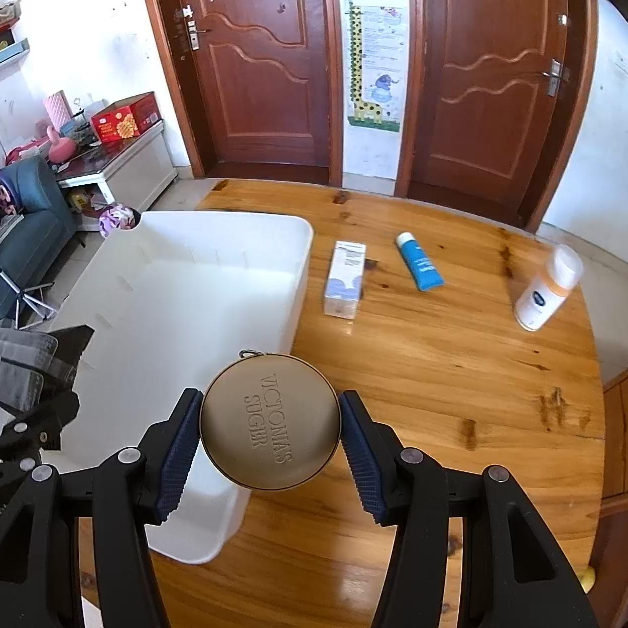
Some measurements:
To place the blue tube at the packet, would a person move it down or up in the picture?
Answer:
down
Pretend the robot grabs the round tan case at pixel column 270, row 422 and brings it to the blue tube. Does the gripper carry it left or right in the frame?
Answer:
right
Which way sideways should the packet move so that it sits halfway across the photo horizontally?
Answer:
right
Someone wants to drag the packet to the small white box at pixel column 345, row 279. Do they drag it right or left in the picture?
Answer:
right
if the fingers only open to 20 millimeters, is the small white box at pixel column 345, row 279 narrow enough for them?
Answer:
no
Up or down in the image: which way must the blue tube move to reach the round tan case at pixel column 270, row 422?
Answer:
down
